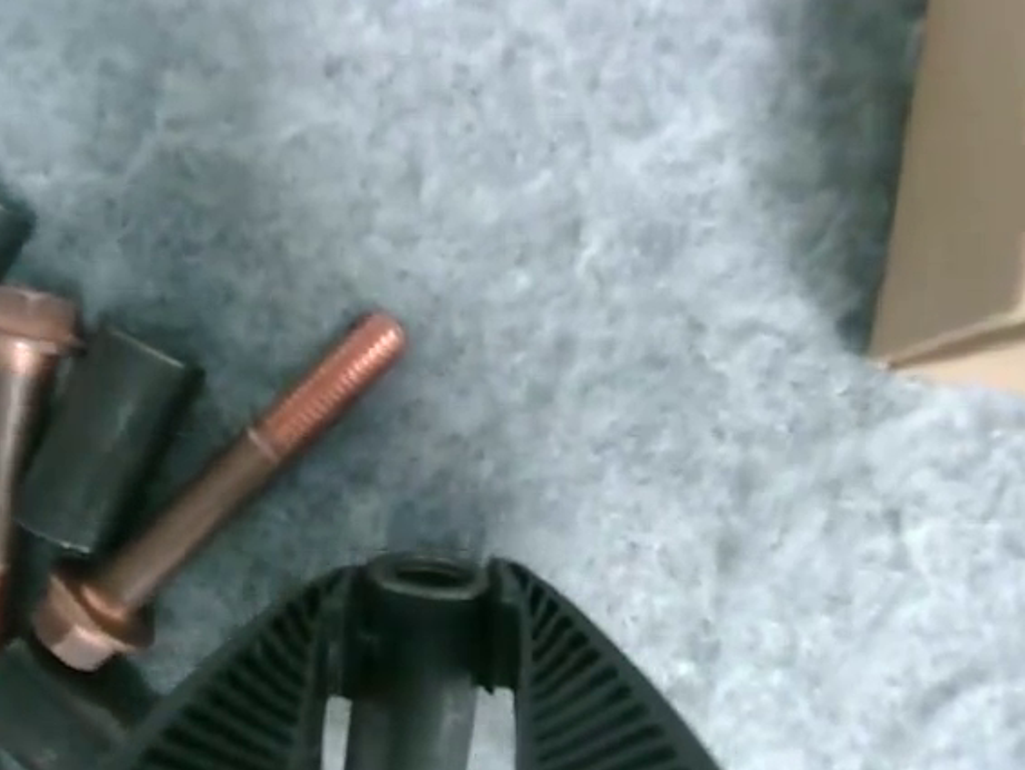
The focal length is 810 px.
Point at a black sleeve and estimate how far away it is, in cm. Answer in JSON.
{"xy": [411, 698], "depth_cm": 11.1}
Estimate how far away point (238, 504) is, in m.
0.13
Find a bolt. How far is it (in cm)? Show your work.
Location: (230, 482)
Edges: (49, 650), (370, 386)
Size in the image = √((370 − 49)² + (650 − 386)²) = 416 px
True size ≈ 6.3 cm
Depth = focal length × true size ÷ size in the image = 810 × 6.3 ÷ 416 = 12.3 cm
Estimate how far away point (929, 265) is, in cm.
11.4
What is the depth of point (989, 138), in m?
0.10
